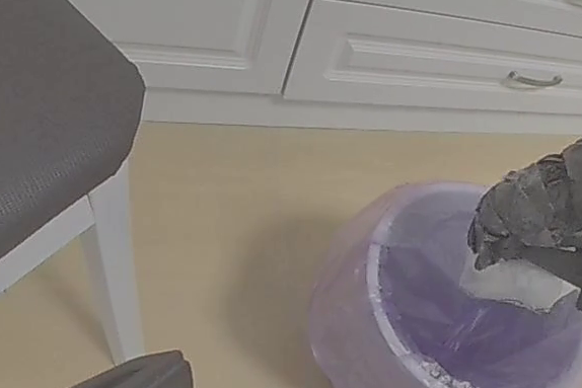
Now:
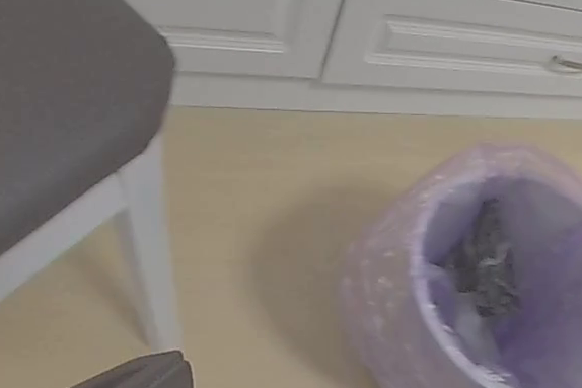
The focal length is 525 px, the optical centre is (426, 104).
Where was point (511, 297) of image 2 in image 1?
[471, 310]
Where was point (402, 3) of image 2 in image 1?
[362, 22]
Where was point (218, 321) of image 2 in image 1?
[181, 334]
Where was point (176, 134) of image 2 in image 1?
[141, 150]
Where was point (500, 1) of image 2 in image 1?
[458, 20]
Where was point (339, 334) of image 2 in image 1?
[300, 346]
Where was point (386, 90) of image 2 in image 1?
[347, 106]
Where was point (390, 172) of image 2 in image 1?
[351, 187]
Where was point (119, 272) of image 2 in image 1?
[82, 285]
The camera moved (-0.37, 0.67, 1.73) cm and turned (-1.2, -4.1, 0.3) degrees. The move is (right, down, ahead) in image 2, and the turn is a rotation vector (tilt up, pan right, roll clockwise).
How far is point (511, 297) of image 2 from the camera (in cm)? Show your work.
Same point in image 1: (471, 310)
Lens distortion: too large to triangulate
Estimated depth ≈ 51.0 cm
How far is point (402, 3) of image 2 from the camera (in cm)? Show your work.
Same point in image 1: (362, 22)
Lens distortion: small
With the camera's turn undone = (362, 22) rotated by (1.2, 4.1, -0.3) degrees = (399, 11)
Shift in y = 11 − 3 = 8 px, too small to triangulate
Estimated depth ≈ 65.0 cm
